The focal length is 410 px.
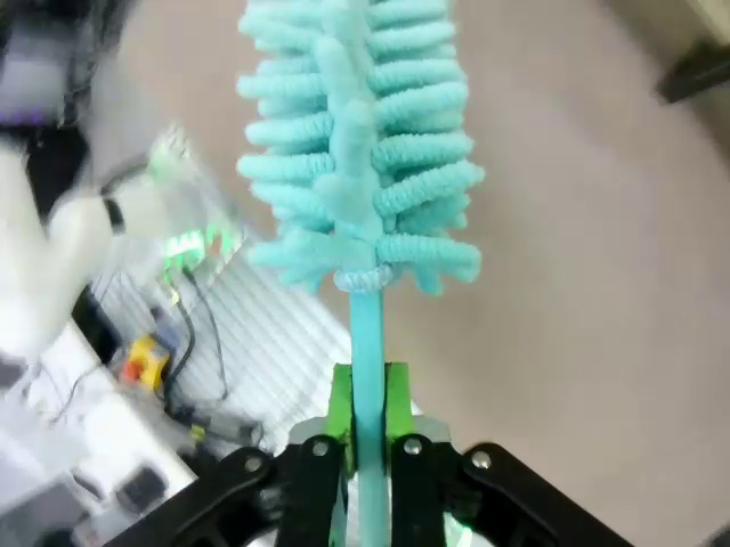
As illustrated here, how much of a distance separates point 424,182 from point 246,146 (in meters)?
0.41

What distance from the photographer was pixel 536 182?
0.38 meters

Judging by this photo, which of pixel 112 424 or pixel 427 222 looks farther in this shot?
pixel 112 424

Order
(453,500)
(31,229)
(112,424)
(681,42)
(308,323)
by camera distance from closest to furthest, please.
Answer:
1. (453,500)
2. (681,42)
3. (31,229)
4. (308,323)
5. (112,424)

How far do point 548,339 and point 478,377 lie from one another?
0.09 m

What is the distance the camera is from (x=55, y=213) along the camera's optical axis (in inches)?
17.03

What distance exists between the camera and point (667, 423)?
0.39 metres

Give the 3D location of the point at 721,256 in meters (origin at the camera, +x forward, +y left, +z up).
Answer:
(0.328, -0.388, 0.027)

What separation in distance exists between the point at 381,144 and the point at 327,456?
0.08 meters

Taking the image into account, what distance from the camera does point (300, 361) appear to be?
67.3 centimetres

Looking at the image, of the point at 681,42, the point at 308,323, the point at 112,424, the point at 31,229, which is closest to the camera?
the point at 681,42

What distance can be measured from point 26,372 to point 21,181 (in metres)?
0.65

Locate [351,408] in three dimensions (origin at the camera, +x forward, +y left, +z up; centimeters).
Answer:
(11.8, 0.4, -3.7)

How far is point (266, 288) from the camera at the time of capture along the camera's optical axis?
660mm

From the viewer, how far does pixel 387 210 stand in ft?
0.33

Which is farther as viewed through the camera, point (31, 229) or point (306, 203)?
point (31, 229)

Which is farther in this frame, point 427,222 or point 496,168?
point 496,168

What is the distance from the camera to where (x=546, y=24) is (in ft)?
1.08

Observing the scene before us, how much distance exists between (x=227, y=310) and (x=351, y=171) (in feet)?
2.11

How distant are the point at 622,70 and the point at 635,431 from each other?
1.343 feet

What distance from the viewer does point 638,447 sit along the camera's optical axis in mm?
403

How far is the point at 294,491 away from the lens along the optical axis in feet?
0.28

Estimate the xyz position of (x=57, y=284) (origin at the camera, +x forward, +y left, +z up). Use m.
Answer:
(0.388, 0.360, -0.003)
